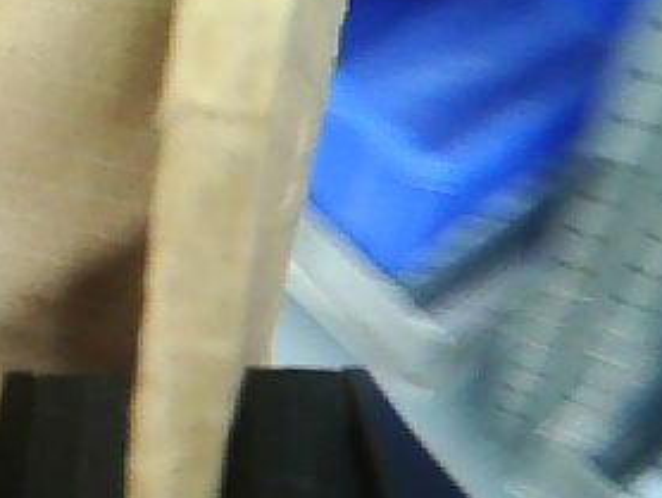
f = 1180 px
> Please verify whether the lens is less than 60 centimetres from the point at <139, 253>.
Yes
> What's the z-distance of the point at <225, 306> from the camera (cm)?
About 8.7 centimetres.
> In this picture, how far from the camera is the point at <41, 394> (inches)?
About 4.1 inches.
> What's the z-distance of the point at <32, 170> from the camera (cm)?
It's roughly 26.6 centimetres from the lens.
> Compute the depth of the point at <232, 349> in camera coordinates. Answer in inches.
That's 3.5 inches.
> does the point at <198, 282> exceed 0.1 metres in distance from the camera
No
